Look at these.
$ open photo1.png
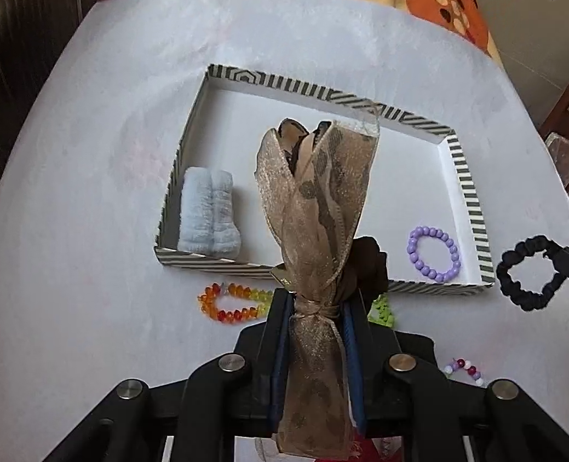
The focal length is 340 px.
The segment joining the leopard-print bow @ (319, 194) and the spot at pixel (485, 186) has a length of 427 millimeters.
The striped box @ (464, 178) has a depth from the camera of 372 millimeters.
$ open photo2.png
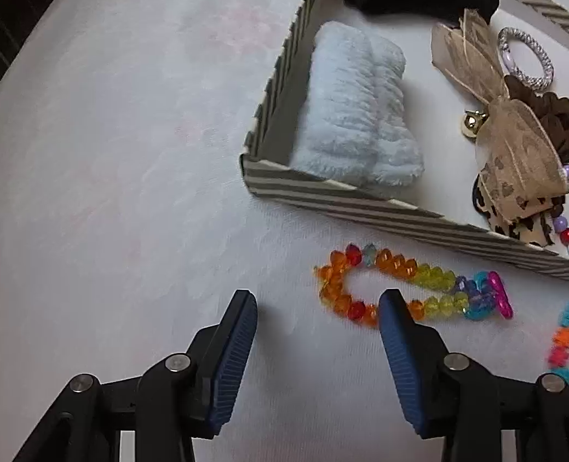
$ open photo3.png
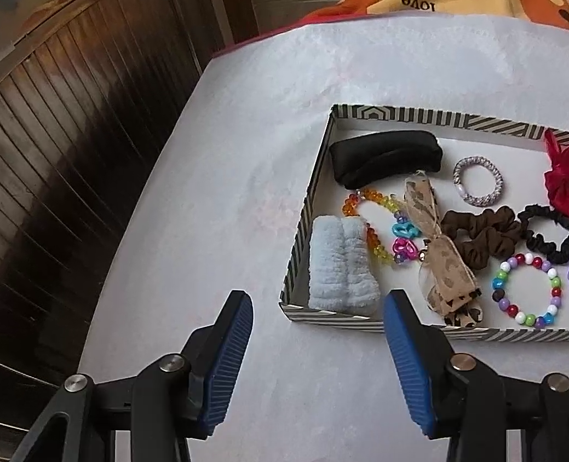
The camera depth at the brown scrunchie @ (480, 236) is 242 millimeters.
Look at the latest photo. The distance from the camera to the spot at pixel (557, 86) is 304 millimeters.
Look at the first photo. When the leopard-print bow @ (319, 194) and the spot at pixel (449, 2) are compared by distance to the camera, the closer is the leopard-print bow @ (319, 194).
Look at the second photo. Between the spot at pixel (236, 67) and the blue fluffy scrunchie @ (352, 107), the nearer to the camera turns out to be the blue fluffy scrunchie @ (352, 107).
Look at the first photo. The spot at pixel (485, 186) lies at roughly 420 millimeters from the camera.
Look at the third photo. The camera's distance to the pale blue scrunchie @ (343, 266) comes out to 227 millimeters.
